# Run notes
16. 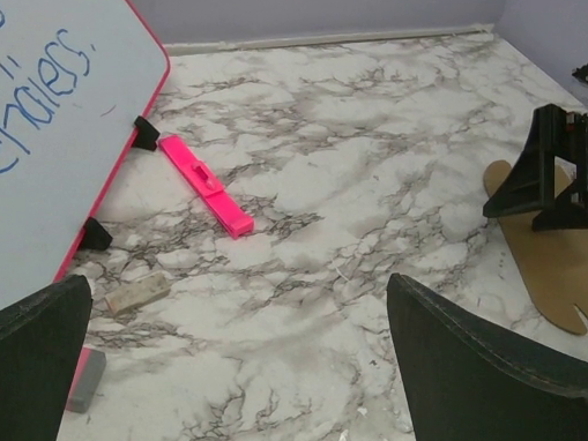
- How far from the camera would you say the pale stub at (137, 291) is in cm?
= 42.8
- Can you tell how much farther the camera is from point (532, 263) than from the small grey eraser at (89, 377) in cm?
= 21.0
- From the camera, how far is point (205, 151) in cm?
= 57.8
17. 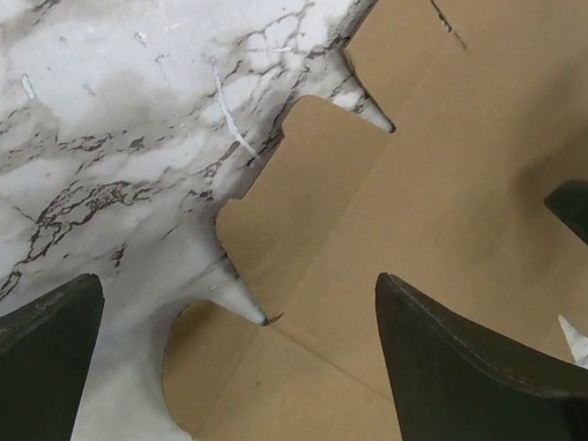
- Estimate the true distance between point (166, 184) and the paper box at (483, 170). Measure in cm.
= 15.0
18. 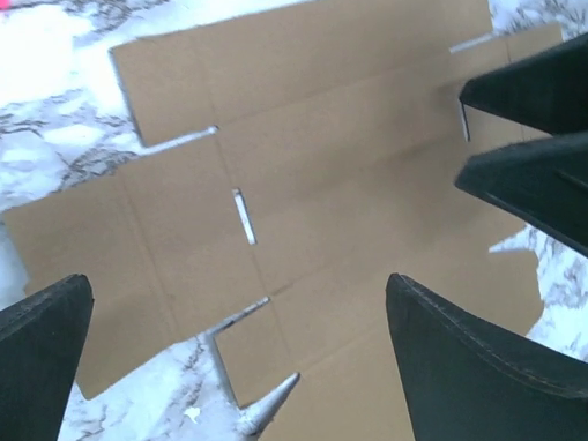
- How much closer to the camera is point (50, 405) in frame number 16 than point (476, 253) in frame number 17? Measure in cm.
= 13.0
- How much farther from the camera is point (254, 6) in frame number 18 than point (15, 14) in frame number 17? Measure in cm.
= 12.1
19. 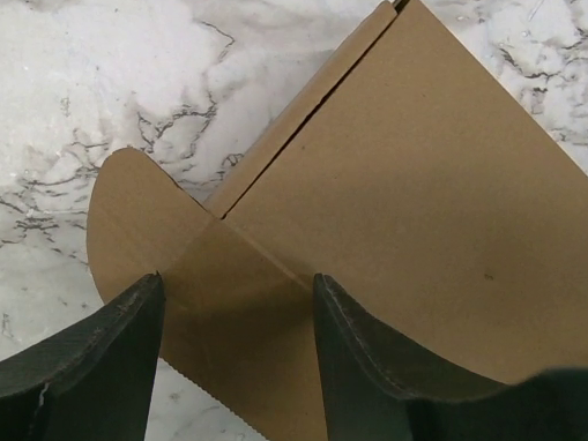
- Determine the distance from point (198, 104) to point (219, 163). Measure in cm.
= 2.4
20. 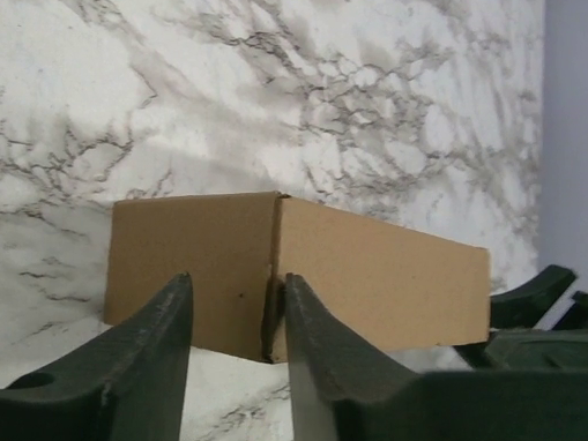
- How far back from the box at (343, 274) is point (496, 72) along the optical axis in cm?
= 44.8
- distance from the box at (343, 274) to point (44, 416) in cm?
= 13.6
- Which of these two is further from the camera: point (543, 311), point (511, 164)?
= point (511, 164)
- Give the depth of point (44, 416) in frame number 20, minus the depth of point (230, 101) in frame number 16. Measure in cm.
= -60.5
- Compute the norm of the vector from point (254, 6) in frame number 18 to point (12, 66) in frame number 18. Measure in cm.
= 11.8
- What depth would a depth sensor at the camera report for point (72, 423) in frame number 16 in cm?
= 35.7
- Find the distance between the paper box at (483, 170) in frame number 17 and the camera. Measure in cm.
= 23.6
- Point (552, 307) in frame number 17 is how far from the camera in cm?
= 29.1
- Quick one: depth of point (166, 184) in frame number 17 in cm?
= 16.0
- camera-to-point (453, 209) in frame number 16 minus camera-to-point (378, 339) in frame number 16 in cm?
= 14.3
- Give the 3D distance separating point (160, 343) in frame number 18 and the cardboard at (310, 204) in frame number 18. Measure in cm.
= 10.8
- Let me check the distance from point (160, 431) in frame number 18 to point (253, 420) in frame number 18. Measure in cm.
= 5.2
